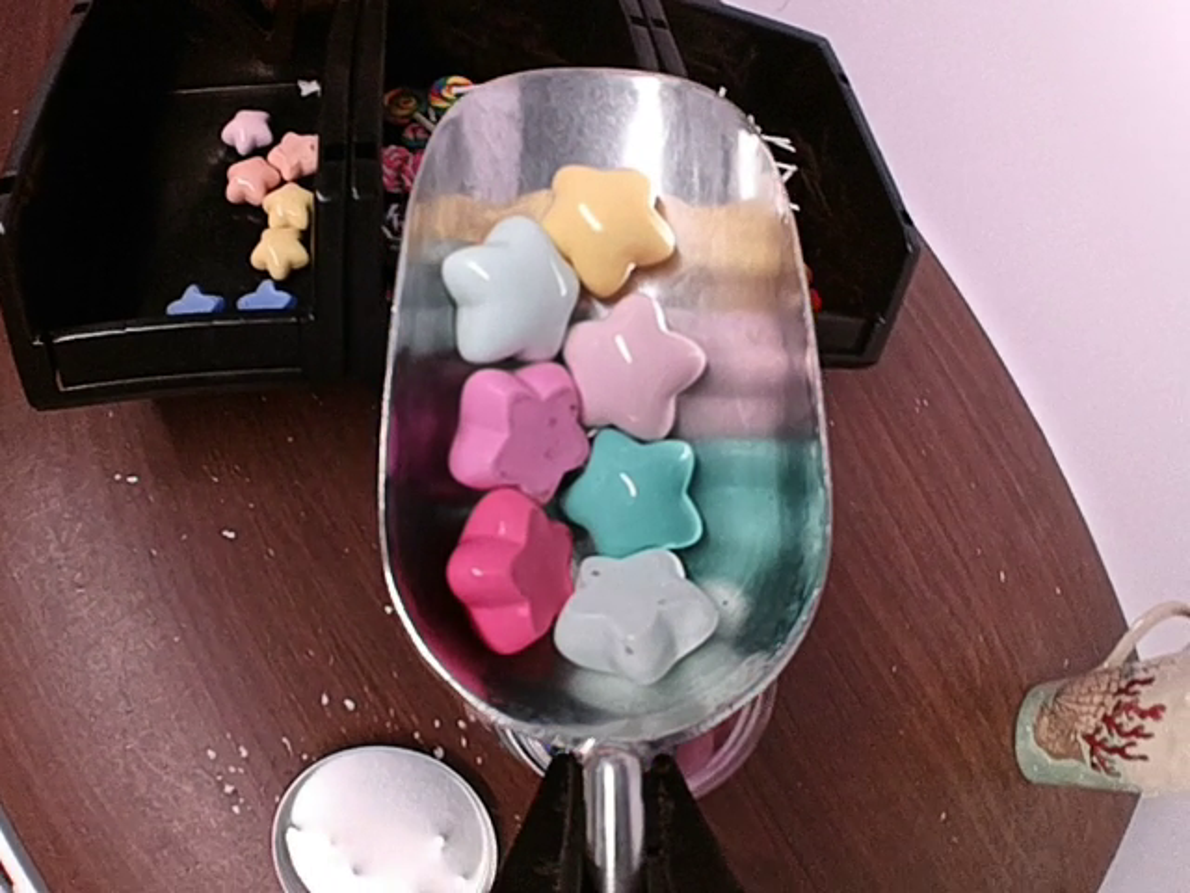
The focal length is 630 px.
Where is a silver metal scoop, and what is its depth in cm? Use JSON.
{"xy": [733, 289], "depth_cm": 10.5}
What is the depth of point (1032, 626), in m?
0.38
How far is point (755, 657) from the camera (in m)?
0.08
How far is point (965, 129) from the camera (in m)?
0.42
